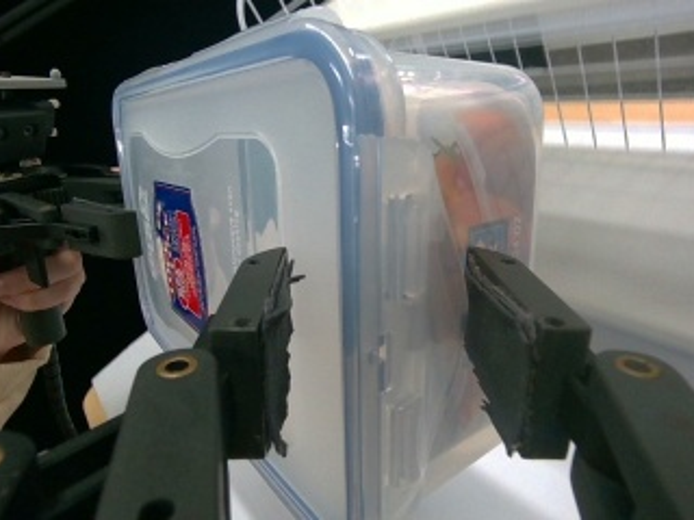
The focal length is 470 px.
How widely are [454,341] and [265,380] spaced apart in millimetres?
49

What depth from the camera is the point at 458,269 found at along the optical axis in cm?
10.2

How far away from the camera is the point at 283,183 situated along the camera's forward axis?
0.11 meters

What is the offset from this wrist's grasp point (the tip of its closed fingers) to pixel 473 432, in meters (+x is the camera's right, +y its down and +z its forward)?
(0.029, 0.041, 0.019)

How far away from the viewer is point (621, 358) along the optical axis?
0.227ft

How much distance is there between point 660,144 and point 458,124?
360 millimetres

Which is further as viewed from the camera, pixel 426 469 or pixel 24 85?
pixel 24 85

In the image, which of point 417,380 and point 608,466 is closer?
point 608,466

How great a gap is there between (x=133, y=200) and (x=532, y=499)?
0.27 metres

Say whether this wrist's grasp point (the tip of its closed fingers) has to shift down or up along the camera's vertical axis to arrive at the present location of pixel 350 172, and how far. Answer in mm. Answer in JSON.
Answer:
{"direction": "up", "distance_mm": 22}

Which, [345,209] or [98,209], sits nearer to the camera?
[345,209]

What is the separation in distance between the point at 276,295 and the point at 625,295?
11.06 inches

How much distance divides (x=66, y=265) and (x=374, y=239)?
26.5cm

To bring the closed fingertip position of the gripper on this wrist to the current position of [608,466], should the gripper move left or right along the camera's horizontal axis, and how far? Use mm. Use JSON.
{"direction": "right", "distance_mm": 28}

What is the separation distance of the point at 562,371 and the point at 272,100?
3.18 inches

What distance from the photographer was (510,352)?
79 mm

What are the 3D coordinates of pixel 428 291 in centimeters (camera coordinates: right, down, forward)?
(1.6, 0.6, 9.6)

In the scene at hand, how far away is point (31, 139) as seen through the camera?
271 mm

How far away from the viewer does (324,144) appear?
0.09 meters

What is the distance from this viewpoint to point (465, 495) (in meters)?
0.27

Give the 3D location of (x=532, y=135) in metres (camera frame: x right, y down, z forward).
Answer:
(0.048, -0.032, 0.122)

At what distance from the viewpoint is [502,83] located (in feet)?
0.38

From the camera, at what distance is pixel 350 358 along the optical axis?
3.60 inches

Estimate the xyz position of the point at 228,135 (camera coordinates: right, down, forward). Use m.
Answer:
(-0.037, -0.039, 0.146)

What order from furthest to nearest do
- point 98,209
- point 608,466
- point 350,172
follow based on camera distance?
1. point 98,209
2. point 350,172
3. point 608,466

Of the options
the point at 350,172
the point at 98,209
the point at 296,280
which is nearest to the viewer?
the point at 350,172

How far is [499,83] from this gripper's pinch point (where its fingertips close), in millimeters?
58
